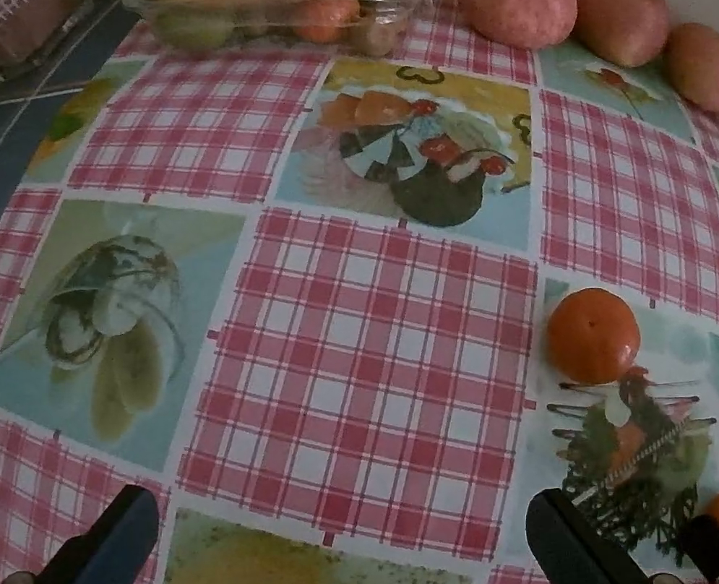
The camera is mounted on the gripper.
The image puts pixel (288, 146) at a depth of 21 centimetres.
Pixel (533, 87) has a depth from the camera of 23 centimetres.
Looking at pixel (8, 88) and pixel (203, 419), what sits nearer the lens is pixel (203, 419).
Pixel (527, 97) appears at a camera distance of 23 centimetres.
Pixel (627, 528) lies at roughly 14 centimetres from the camera.
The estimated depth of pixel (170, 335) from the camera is 17 centimetres.
